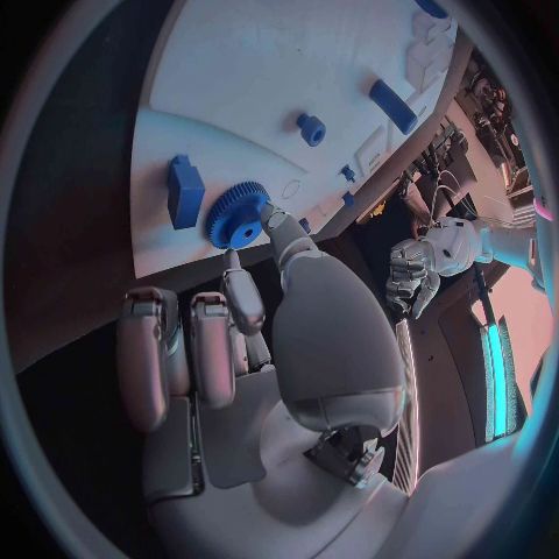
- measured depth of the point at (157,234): 9.1cm
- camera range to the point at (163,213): 8.2cm
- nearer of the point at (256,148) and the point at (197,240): the point at (256,148)
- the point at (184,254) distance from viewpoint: 13.0cm
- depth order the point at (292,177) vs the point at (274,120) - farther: the point at (292,177)
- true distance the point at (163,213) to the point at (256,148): 6.9cm
